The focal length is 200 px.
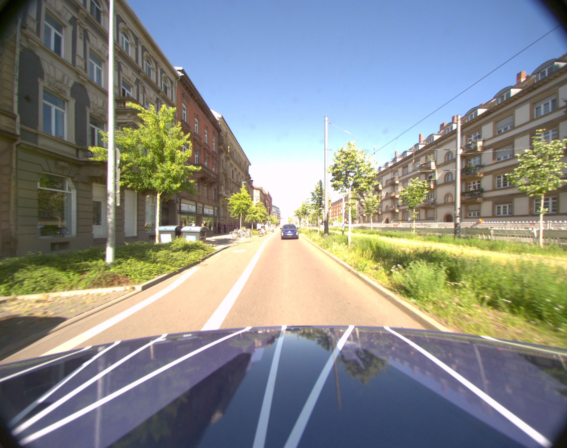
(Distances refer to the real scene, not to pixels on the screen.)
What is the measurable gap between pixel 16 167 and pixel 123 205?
5.67 meters

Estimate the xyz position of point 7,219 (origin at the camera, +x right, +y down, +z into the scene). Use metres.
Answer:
(-11.00, -0.27, 7.92)

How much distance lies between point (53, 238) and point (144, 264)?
305 inches

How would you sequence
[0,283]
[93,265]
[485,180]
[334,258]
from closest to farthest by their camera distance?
[0,283], [93,265], [334,258], [485,180]

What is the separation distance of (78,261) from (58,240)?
6.42 m

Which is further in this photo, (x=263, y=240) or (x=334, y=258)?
(x=263, y=240)

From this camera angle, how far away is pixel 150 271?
5.97 m

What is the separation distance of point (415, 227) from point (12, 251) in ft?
89.2

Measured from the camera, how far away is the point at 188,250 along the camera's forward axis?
8.81 metres

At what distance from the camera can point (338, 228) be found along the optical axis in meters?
45.1

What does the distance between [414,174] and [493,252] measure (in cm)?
3304

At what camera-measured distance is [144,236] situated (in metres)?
15.5

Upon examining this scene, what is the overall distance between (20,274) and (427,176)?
147 ft

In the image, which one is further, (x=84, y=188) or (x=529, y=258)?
(x=84, y=188)

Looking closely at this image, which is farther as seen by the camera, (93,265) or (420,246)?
(420,246)

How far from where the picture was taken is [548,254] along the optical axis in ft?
31.3

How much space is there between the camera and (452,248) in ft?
42.5

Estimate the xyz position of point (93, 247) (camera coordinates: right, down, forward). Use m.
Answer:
(-10.95, 1.23, 11.44)

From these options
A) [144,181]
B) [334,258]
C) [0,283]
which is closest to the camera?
[0,283]

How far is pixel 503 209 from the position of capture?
916 inches

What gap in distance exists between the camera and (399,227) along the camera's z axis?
92.2ft

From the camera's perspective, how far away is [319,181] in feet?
65.6

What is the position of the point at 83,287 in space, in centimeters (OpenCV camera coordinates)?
(-487, 148, 482)
